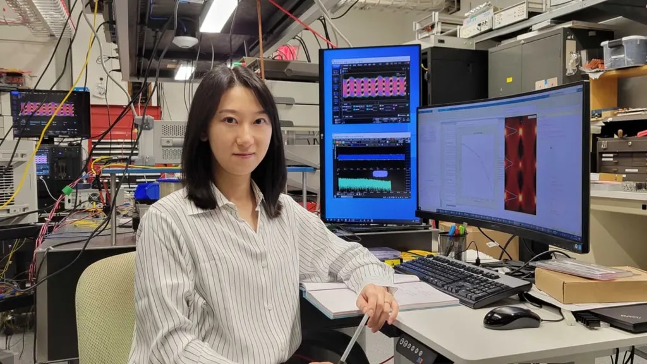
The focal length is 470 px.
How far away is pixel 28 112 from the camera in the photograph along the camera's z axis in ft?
10.00

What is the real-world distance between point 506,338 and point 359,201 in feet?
3.05

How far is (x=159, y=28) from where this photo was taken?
6.31 ft

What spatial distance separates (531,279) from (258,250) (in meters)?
0.69

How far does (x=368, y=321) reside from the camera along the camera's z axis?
973mm

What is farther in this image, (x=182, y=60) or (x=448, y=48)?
(x=448, y=48)

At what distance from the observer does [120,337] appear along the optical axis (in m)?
1.03

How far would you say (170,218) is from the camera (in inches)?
38.9

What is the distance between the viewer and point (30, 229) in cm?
209

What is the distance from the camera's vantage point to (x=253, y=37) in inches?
83.8

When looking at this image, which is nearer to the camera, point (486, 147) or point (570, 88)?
point (570, 88)

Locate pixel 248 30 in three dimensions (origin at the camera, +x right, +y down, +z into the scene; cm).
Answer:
(-33, -66, 204)

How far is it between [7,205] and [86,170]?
386 mm

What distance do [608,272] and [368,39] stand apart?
5676 mm

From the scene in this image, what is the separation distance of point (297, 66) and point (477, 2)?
403cm

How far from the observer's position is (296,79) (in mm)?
2004

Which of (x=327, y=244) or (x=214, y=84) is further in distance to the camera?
(x=327, y=244)

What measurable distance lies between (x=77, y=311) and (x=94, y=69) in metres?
5.07

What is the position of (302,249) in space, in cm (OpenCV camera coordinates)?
(-6, 18, 125)

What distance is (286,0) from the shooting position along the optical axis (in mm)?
1667

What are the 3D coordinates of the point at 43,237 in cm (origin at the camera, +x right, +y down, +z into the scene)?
(-108, 22, 181)

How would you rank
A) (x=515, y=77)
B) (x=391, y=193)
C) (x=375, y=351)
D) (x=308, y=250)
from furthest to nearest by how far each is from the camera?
(x=515, y=77) → (x=375, y=351) → (x=391, y=193) → (x=308, y=250)

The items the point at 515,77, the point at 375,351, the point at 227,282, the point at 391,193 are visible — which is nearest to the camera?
the point at 227,282
